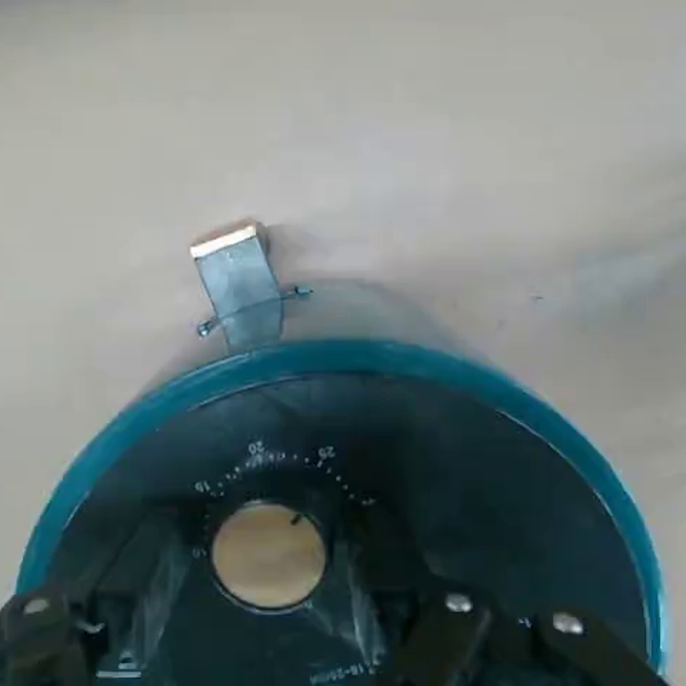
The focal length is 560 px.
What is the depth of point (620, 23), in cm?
38.2
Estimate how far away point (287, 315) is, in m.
0.227
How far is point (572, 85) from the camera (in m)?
0.389
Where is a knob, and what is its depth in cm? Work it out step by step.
Pixel: (267, 549)
Edges: (218, 530), (319, 580)
Apparent size = √((319 − 218)² + (580 − 530)²) = 113 px
Physical size ≈ 3.0 cm
Depth = focal length × physical size / apparent size = 560 × 3.0 / 113 = 14.9 cm
